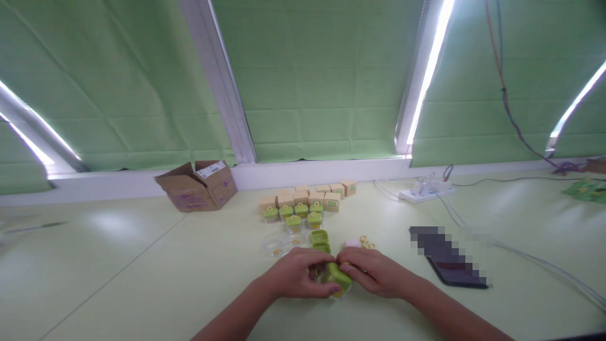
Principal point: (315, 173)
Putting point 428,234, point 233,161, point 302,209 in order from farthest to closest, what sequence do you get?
point 233,161 → point 302,209 → point 428,234

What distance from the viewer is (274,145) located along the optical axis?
756 mm

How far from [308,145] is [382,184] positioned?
427mm

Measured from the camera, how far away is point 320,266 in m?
0.291

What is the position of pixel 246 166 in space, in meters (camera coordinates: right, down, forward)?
(-0.329, -0.041, 0.730)

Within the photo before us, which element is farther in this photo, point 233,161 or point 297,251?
point 233,161

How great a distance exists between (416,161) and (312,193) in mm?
537

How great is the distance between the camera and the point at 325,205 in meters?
0.517

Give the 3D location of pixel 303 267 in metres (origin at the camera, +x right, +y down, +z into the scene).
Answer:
(-0.020, 0.196, 0.241)

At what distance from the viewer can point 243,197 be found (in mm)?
600

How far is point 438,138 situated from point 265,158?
2.656ft

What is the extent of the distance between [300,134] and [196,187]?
50.1cm

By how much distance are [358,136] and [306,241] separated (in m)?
0.653

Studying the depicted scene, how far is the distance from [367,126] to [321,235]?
66.6cm

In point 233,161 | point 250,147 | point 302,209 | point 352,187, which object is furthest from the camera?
point 233,161

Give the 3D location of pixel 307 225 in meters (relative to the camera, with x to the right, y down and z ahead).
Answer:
(-0.024, 0.202, 0.445)

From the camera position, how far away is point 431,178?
0.572m

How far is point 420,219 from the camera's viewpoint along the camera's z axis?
1.598 feet

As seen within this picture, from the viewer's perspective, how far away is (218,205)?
0.580m

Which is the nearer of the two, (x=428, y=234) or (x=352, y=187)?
(x=428, y=234)

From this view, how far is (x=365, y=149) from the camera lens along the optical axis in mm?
801

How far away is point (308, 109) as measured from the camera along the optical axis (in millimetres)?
694

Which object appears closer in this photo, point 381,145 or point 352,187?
point 352,187
